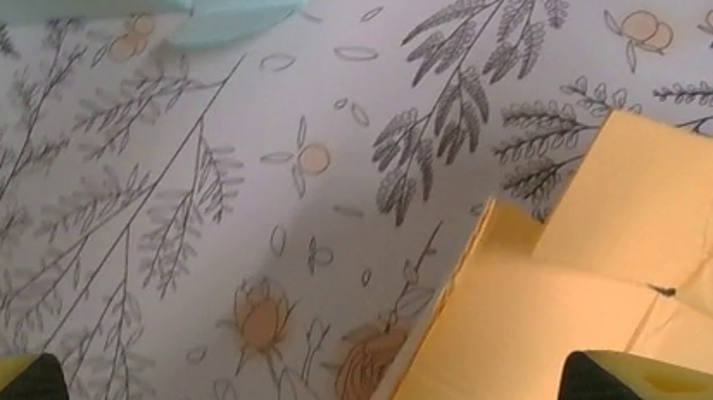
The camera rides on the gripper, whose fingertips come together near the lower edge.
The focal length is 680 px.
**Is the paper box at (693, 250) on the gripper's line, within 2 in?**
no

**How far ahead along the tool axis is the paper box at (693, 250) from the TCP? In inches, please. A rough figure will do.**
around 2 in

